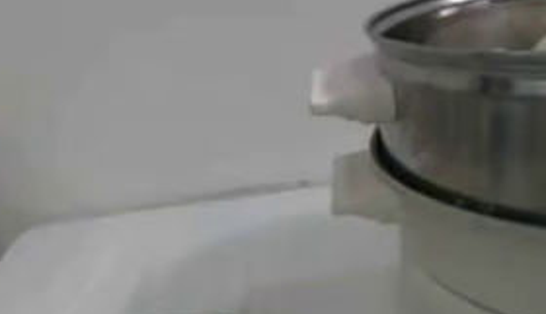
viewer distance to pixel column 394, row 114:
335 mm.
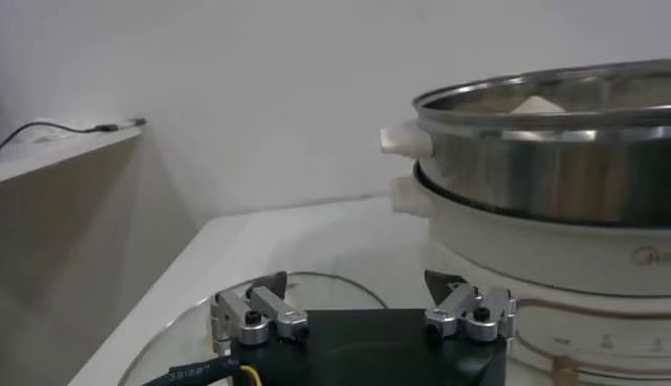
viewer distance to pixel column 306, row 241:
568 mm.
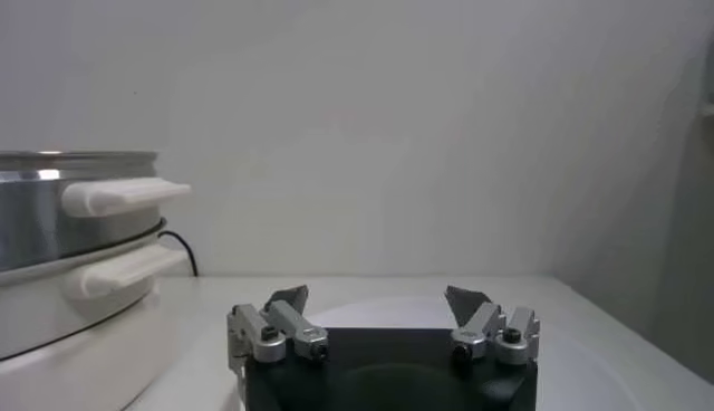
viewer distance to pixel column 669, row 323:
640 mm.
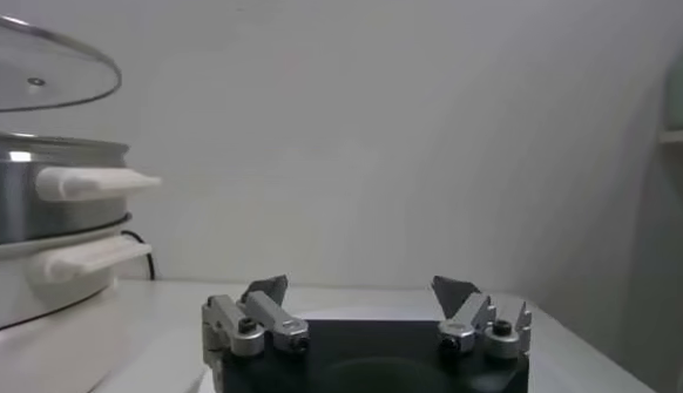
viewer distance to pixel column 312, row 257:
658 mm.
